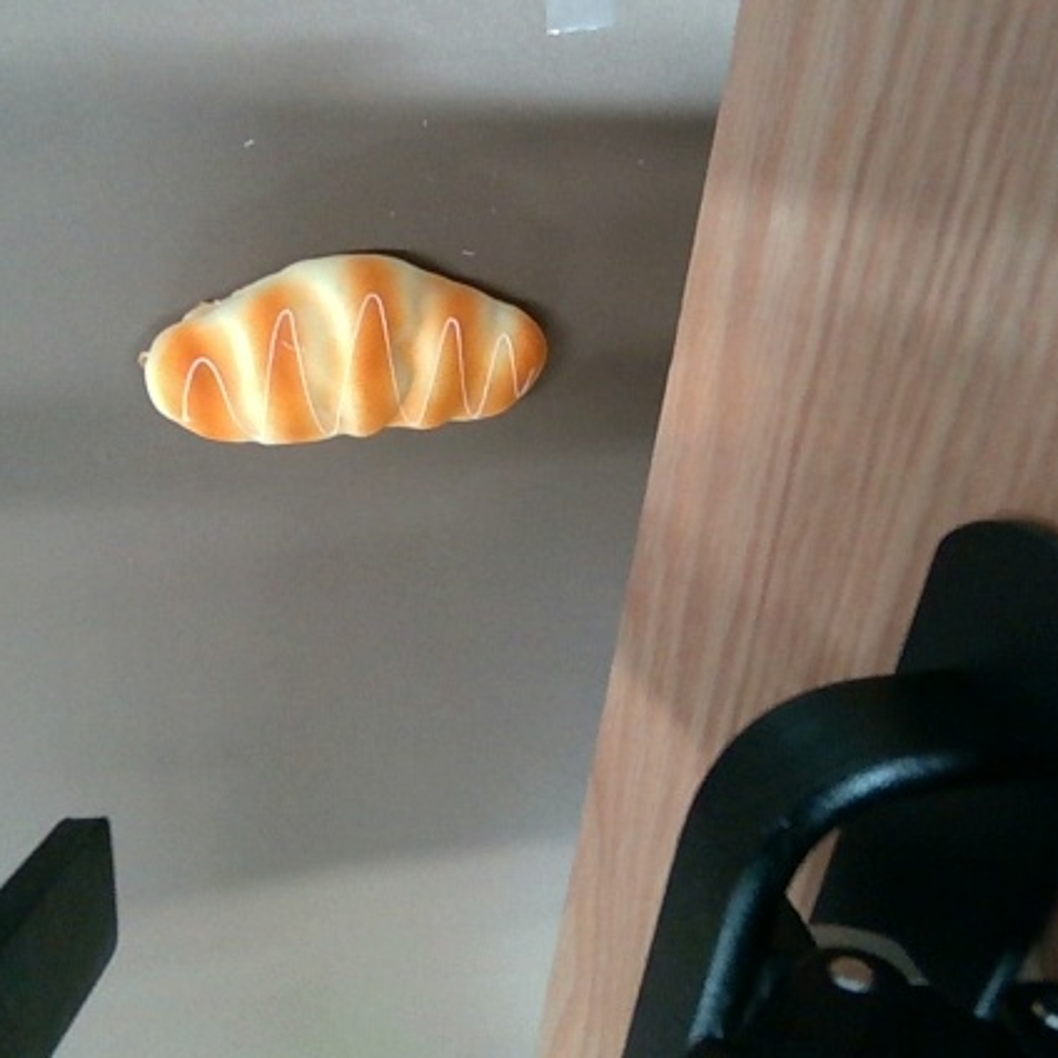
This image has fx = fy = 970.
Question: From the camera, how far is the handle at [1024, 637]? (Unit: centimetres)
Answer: 11.2 cm

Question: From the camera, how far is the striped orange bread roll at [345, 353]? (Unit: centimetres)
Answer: 31.1 cm

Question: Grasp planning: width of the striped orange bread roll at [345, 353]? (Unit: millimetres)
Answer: 60 mm

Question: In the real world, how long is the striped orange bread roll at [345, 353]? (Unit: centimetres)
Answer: 13.5 cm

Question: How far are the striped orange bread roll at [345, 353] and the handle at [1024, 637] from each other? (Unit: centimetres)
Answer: 23.1 cm

